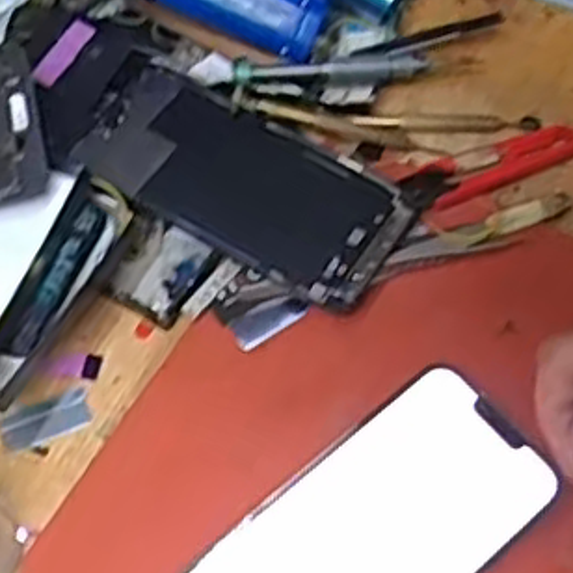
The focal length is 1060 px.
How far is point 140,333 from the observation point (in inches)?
18.90

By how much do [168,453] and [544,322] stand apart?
0.571 feet

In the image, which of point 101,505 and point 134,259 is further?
point 134,259

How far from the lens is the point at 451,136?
512mm

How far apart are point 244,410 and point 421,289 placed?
0.312 feet

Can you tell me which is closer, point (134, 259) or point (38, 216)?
point (38, 216)

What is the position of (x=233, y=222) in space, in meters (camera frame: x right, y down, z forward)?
(-0.024, -0.029, 0.480)

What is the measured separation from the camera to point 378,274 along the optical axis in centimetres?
47.4

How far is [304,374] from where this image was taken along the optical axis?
0.460m

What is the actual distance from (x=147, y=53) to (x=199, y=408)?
189 mm

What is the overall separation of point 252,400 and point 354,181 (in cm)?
11.4

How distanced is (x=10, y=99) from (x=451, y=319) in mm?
212

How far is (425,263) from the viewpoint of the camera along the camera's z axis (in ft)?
1.563

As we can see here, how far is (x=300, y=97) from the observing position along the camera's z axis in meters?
0.517

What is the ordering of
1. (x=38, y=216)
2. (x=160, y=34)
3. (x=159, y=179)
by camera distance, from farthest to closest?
(x=160, y=34) → (x=159, y=179) → (x=38, y=216)

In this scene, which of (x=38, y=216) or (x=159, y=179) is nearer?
(x=38, y=216)

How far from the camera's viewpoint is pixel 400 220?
476 mm

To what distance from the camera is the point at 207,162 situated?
19.68 inches

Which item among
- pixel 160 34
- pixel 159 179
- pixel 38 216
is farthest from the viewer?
pixel 160 34

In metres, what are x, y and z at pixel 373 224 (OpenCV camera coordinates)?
(0.039, -0.028, 0.478)

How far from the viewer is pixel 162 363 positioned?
0.470 meters

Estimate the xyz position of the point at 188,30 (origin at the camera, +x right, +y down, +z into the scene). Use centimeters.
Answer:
(-5.0, -13.1, 53.8)

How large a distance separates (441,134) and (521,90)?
0.051 metres
